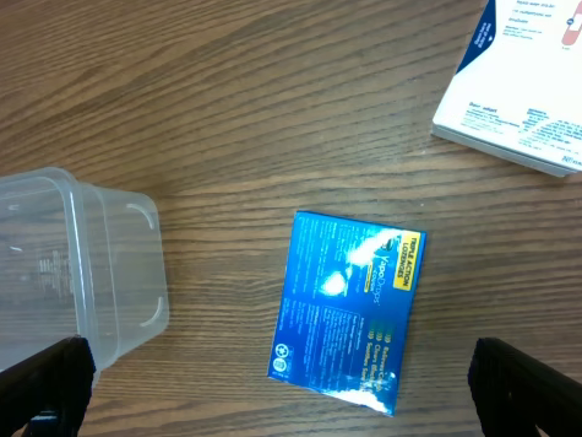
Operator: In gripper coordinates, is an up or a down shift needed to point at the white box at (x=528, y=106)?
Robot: up
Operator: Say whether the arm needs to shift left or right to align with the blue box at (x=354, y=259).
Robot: right
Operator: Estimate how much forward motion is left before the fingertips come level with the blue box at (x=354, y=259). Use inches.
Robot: 5.4 inches
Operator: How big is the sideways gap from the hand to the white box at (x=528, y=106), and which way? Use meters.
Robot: 0.131 meters to the right
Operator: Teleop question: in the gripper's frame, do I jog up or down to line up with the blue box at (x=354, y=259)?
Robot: down
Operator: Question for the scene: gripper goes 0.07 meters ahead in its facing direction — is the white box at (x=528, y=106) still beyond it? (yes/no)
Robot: yes
